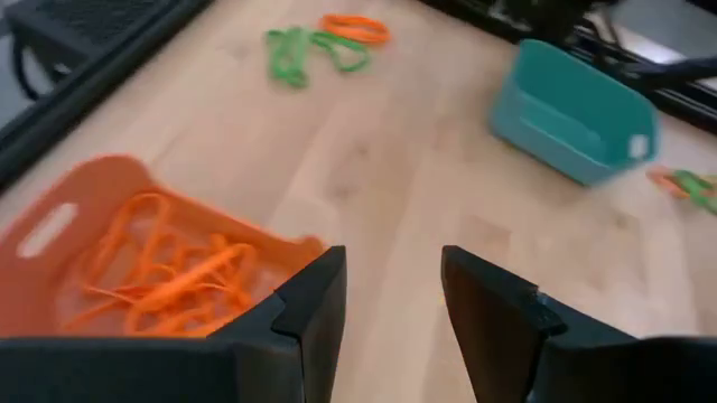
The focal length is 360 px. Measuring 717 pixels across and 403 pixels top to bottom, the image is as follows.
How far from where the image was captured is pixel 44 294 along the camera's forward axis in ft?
0.634

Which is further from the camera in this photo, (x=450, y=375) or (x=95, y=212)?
(x=450, y=375)

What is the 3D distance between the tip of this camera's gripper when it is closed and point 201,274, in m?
0.149

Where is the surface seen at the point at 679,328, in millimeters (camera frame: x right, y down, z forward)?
(276, 108, 312)

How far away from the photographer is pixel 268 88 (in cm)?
32.9

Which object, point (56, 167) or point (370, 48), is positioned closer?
point (56, 167)

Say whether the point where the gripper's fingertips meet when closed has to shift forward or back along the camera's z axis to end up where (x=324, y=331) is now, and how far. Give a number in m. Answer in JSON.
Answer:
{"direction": "back", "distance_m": 0.037}

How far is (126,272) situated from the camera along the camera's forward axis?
0.221 m

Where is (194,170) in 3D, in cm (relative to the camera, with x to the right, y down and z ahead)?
(-12.6, -2.6, 27.2)

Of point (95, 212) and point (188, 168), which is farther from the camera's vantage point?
point (188, 168)

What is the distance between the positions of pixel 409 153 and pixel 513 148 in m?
0.119

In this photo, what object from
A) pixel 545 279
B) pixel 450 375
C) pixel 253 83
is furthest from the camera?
pixel 253 83

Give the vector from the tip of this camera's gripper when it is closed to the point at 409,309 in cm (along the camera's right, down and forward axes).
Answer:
(2.4, 5.6, 15.1)

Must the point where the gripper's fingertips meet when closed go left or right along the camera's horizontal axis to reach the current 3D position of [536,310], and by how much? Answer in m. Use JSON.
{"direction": "right", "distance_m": 0.022}

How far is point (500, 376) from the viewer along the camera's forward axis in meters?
0.073

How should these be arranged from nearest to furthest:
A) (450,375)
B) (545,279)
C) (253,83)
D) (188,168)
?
(450,375) → (188,168) → (545,279) → (253,83)

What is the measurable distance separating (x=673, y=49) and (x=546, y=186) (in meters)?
0.428

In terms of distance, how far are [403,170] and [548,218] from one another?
5.68 inches

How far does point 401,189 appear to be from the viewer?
12.24 inches

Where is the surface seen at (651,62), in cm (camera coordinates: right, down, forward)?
(39.8, -19.6, 49.3)

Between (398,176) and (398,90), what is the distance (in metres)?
0.108

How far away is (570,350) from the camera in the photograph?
52 millimetres

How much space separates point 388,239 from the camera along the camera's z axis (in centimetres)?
28.4

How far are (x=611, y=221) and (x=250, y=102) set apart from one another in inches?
14.25

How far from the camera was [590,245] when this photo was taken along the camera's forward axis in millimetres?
334

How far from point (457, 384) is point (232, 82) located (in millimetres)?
303

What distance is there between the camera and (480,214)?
319 millimetres
